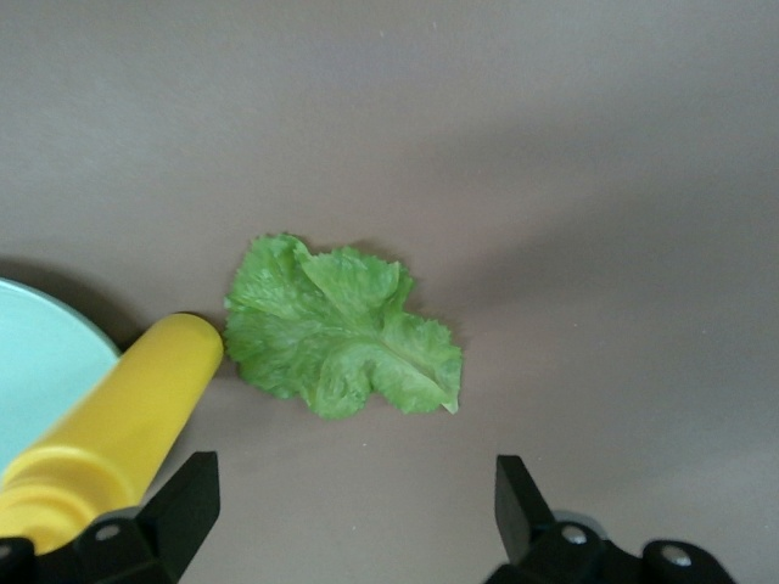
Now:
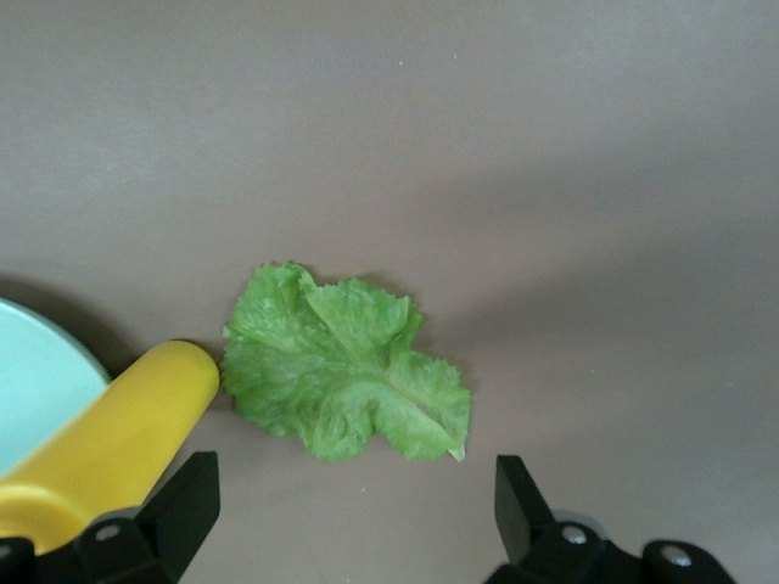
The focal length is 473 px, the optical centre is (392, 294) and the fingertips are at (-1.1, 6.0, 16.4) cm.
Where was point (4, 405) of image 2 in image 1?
[19, 382]
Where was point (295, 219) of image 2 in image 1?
[286, 191]
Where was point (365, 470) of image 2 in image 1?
[365, 425]
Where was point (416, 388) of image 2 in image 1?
[410, 348]
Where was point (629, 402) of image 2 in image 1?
[611, 352]
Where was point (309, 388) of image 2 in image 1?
[309, 352]
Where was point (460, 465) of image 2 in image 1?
[454, 417]
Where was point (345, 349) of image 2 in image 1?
[341, 314]
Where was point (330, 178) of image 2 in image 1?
[318, 149]
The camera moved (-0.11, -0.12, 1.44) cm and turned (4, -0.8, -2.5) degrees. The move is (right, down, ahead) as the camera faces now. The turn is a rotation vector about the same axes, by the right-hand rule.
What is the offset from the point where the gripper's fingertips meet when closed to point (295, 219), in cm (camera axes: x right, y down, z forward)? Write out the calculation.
Match in image 1: (286, 191)
Lens distortion: small
Corrected for the turn = (286, 191) rotated by (-4, 0.8, 2.5) degrees = (298, 221)
Shift in x = 298 - 295 = 3 px, too small to triangulate
Estimated depth ~ 26.4 cm
Right of the camera = (x - centre x) * depth / focal length = (295 - 392) * 26.4 / 473 = -5.4 cm
Down from the camera = (y - centre y) * depth / focal length = (219 - 294) * 26.4 / 473 = -4.2 cm
From the fingertips = (right, down, depth) - fingertips = (-5.4, -4.2, 26.4) - (-1.1, 6.0, 16.4) = (-4.3, -10.2, 10.0) cm
Between the fingers? no
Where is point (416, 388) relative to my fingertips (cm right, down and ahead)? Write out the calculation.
Match in image 1: (410, 348)
Lens distortion: small
Corrected for the turn = (410, 348) rotated by (-4, 0.8, 2.5) degrees = (414, 383)
Shift in y = 383 - 388 = -5 px, too small to triangulate
Estimated depth ~ 28.7 cm
Right of the camera = (x - centre x) * depth / focal length = (416 - 392) * 28.7 / 473 = 1.5 cm
Down from the camera = (y - centre y) * depth / focal length = (388 - 294) * 28.7 / 473 = 5.7 cm
From the fingertips = (right, down, depth) - fingertips = (1.5, 5.7, 28.7) - (-1.1, 6.0, 16.4) = (2.6, -0.3, 12.3) cm
Between the fingers? no
